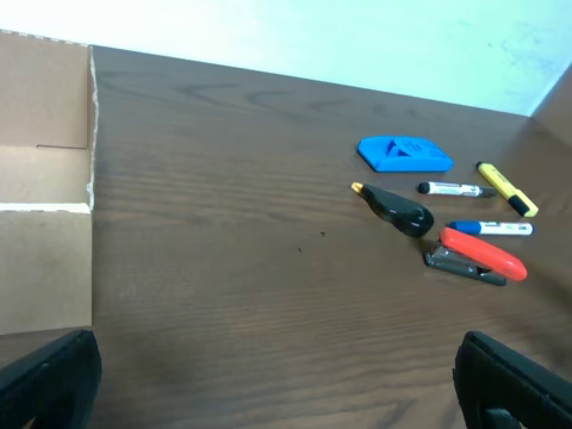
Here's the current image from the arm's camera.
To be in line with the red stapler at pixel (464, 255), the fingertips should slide 0.19 metres right.
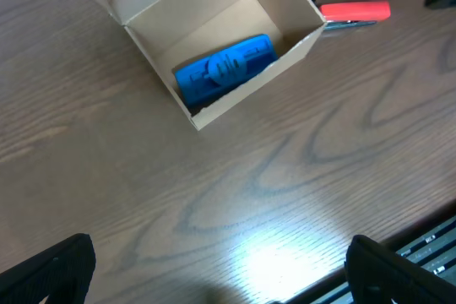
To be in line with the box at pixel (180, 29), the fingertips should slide 0.05 metres left.
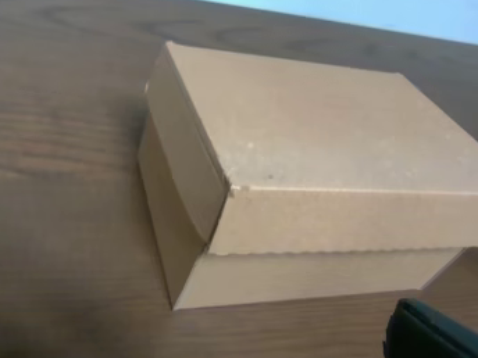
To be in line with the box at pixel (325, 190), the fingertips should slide 0.07 metres right.
